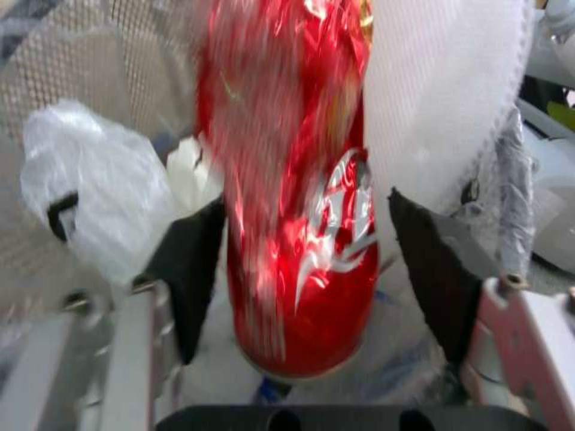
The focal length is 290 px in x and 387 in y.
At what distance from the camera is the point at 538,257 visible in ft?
2.722

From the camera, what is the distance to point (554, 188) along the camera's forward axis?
743 millimetres

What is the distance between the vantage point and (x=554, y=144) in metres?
0.754

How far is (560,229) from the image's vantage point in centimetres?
75.7

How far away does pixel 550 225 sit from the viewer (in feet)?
2.504

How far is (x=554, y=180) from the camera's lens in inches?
29.17

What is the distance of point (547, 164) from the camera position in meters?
0.748

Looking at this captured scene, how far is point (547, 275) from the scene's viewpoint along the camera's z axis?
0.772 m
